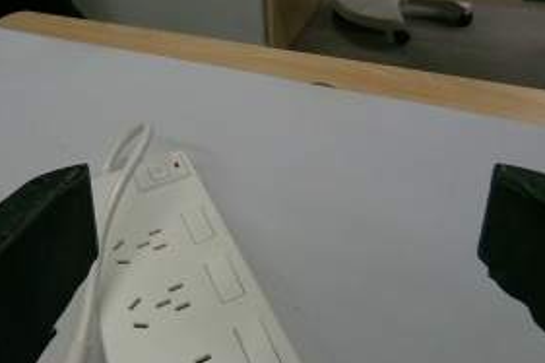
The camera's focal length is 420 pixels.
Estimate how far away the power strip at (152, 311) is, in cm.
21.8
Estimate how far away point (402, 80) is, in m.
0.46
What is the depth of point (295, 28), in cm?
180.2
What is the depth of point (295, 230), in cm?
29.0
